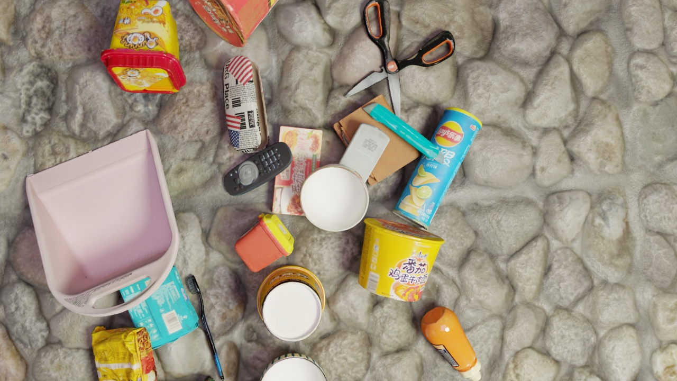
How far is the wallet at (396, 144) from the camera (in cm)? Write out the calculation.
Endpoints: (356, 109), (396, 171)
Actual size: about 13.1 cm
Size in pixels = sqrt((396 - 356)^2 + (171 - 109)^2) = 74 px
Focal length: about 490 px
Distance from the camera = focal length * actual size / size in pixels = 490 * 13.1 / 74 = 86.7 cm
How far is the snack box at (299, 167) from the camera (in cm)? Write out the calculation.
Endpoints: (302, 128), (292, 215)
Actual size: about 15.3 cm
Size in pixels = sqrt((302 - 292)^2 + (215 - 128)^2) = 88 px
Distance from the camera = focal length * actual size / size in pixels = 490 * 15.3 / 88 = 85.2 cm
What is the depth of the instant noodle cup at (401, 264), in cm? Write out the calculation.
Endpoints: (363, 222), (444, 241)
Actual size: about 13.9 cm
Size in pixels = sqrt((444 - 363)^2 + (241 - 222)^2) = 83 px
Distance from the camera = focal length * actual size / size in pixels = 490 * 13.9 / 83 = 82.1 cm
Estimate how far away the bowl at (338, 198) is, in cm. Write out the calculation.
Endpoints: (299, 198), (369, 198)
Actual size: about 11.6 cm
Size in pixels = 369 - 299 = 70 px
Distance from the camera = focal length * actual size / size in pixels = 490 * 11.6 / 70 = 81.2 cm
